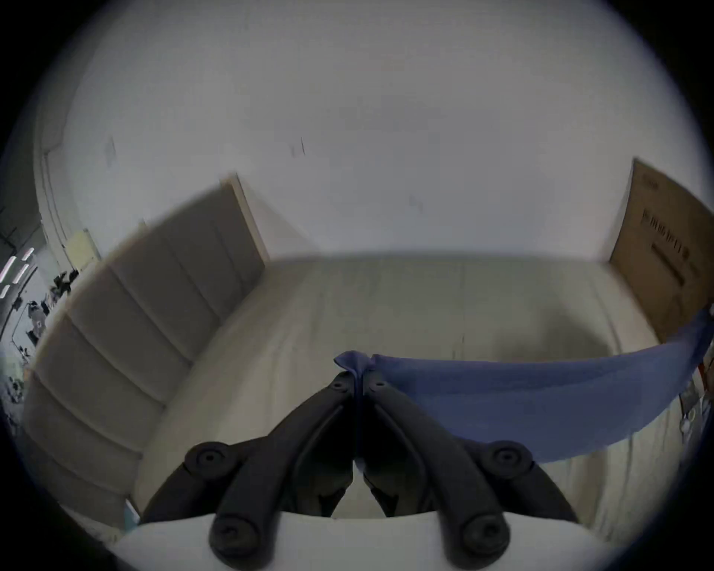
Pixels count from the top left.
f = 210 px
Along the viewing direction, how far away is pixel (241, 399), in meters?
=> Close to 0.334 meters.
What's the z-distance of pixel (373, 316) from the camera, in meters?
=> About 0.456 meters.
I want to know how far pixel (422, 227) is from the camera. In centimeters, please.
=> The depth is 62.6 centimeters.
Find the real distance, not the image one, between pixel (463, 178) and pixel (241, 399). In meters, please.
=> Best guess: 0.758 meters.
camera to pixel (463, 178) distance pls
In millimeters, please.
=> I'd estimate 497 millimeters.
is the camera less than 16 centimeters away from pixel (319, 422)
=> Yes
